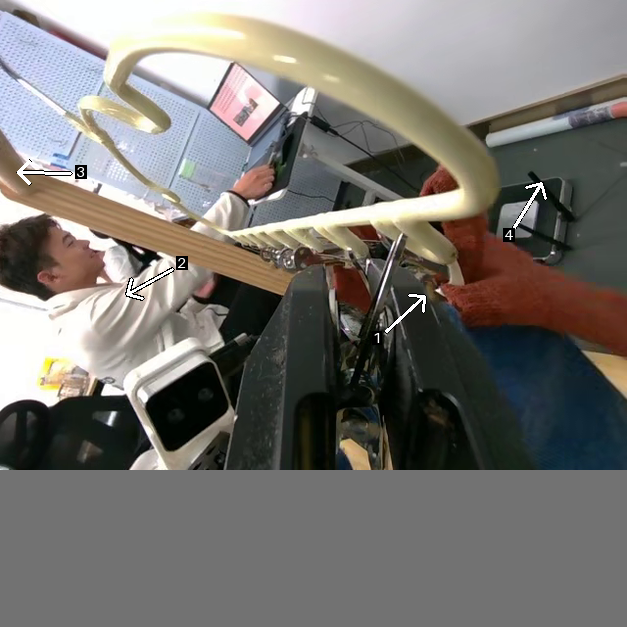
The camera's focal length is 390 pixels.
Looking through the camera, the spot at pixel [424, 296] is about 7.5 cm away.
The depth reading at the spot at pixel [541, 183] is 91.9 cm.
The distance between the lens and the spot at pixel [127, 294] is 88.6 cm.
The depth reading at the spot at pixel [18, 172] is 40.0 cm.
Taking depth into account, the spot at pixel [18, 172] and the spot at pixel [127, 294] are 54.1 cm apart.
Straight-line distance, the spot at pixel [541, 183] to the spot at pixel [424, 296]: 100.6 cm.
